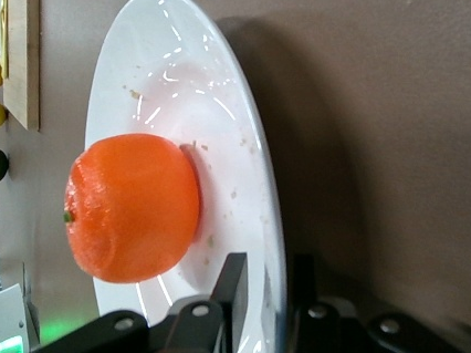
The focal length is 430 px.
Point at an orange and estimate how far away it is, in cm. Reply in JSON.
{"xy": [133, 195], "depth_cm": 19.6}
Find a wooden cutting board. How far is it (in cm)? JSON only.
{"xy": [22, 92], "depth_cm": 67.1}
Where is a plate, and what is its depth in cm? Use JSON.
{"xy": [169, 81], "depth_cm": 23.6}
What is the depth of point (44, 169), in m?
0.622
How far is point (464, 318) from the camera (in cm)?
11.9
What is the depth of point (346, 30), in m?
0.152
